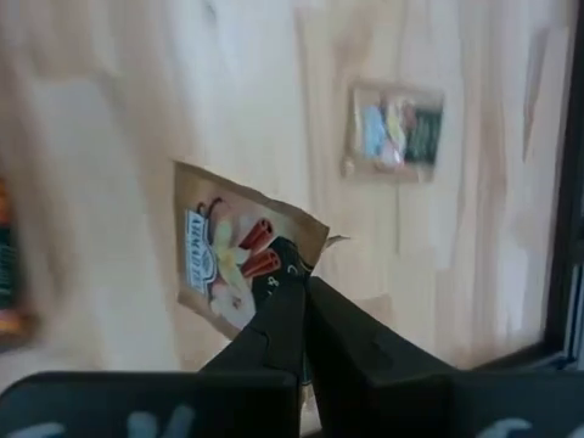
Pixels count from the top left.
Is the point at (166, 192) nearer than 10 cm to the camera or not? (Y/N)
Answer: N
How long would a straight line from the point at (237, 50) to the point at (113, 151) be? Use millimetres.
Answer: 94
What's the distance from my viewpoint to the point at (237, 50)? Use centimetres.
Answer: 23.4
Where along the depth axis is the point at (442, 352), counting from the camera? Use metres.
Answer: 0.367
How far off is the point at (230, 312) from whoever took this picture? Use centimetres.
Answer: 12.6
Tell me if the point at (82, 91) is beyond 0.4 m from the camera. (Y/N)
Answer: N
